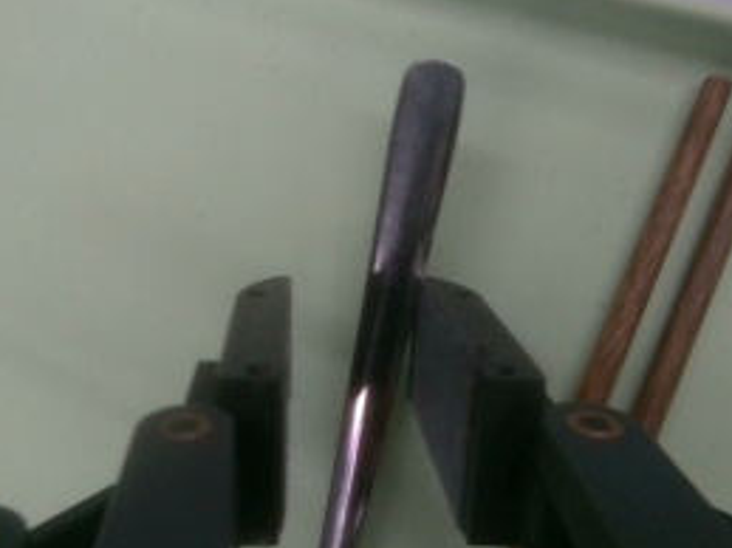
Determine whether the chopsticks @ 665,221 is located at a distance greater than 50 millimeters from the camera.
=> yes
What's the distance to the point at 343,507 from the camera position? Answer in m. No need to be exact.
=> approx. 0.11 meters
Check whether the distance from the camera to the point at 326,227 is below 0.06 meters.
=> no
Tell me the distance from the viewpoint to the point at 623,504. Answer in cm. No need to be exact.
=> approx. 6 centimeters
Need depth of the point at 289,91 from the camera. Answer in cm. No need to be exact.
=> approx. 12 centimeters
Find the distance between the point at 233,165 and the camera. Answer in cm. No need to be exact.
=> approx. 12 centimeters
